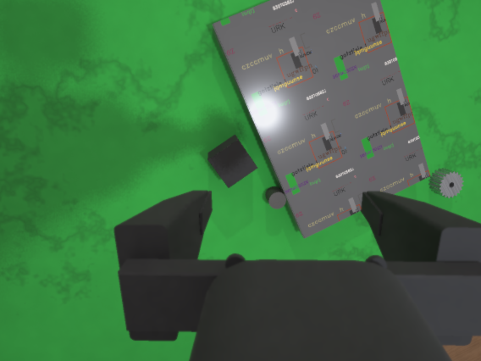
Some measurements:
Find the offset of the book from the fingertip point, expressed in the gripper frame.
Right by 0.053m / up by 0.031m / forward by 0.181m.
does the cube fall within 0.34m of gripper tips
Yes.
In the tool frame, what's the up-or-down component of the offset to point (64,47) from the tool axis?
Up by 0.078m.
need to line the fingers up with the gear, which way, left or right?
Right.
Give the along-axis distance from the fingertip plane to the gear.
About 0.208m.
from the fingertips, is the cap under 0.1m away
No.
